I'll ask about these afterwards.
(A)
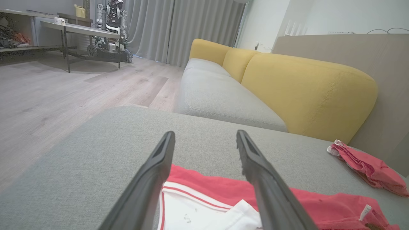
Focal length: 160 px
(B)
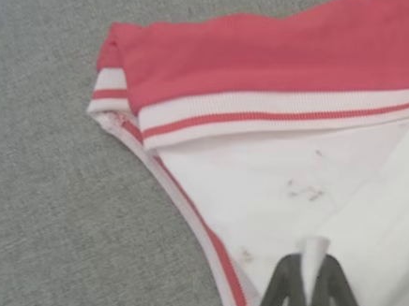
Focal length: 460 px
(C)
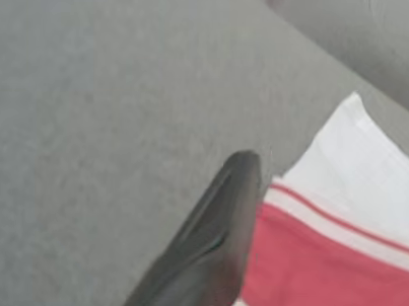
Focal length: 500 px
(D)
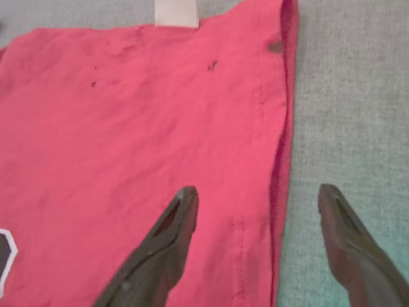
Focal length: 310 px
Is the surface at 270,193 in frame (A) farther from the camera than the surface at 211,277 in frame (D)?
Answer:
No.
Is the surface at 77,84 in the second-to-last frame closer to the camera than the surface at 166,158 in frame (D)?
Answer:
No.
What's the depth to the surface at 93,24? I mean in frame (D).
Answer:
Approximately 0.8ft.
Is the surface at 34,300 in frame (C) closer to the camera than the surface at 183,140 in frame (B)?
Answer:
No.
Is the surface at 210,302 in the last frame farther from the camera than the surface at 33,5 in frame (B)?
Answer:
No.
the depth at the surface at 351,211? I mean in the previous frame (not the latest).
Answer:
Approximately 0.9ft.
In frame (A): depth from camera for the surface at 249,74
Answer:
Approximately 5.1ft.
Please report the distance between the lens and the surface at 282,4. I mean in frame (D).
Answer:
Approximately 0.5ft.
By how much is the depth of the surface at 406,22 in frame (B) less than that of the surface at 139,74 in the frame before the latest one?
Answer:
0.3ft.
